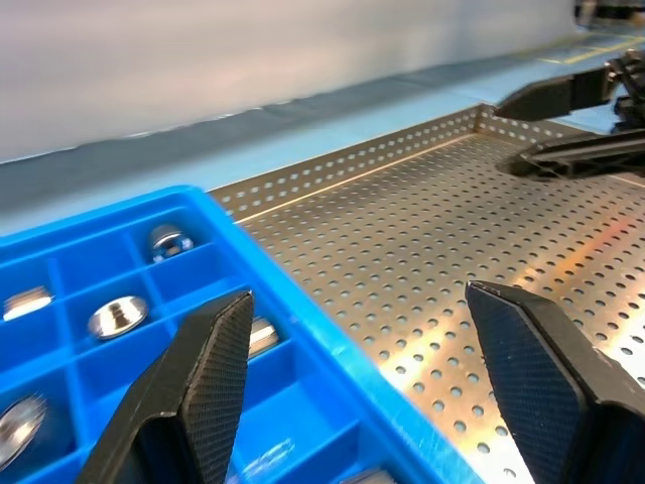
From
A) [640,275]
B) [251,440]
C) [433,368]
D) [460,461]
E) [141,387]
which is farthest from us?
[640,275]

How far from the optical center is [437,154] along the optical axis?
48.6 centimetres

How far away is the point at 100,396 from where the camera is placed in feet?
0.730

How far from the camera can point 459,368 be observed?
9.39 inches

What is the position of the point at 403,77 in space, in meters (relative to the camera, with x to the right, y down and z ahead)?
(0.162, -0.335, 0.787)

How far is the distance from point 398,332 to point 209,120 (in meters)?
0.521

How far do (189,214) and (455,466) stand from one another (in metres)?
0.257

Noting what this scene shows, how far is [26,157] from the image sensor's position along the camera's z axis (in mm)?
512

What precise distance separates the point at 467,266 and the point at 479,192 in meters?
0.127

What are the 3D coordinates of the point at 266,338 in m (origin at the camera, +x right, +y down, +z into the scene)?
(-0.030, 0.051, 0.215)

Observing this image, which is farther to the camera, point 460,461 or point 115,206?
point 115,206

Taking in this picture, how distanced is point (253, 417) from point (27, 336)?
14.8 centimetres

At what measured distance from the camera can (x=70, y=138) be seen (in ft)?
1.853

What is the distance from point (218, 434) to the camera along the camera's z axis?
75mm

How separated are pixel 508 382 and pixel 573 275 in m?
0.263

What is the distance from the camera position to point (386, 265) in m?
0.321

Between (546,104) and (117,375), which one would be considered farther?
(546,104)

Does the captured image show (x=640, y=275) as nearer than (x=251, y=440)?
No

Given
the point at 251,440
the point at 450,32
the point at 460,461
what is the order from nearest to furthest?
the point at 460,461 < the point at 251,440 < the point at 450,32

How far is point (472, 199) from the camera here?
1.305 ft

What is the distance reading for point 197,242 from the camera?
32.2cm

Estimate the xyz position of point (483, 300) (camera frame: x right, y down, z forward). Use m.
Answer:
(0.040, 0.014, 0.099)

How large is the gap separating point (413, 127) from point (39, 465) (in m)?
0.447
